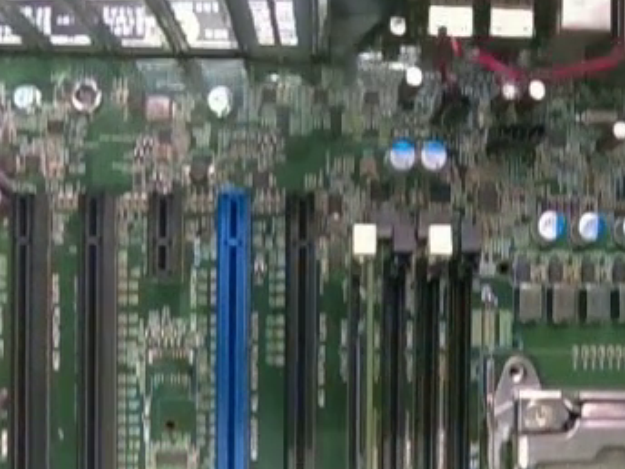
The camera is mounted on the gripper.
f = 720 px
| direct distance the surface at column 102, row 184–the surface at column 340, row 284 | 8 centimetres |
| the surface at column 516, row 344 → the surface at column 549, row 291 length | 2 centimetres |
| estimated depth of the surface at column 267, row 62 | 23 centimetres |
| the surface at column 549, row 291 z-depth | 22 centimetres |
| estimated depth of the surface at column 198, row 62 | 23 centimetres |
| the surface at column 340, row 284 camera range | 22 centimetres |
| the surface at column 516, row 344 depth (from camera) | 22 centimetres |
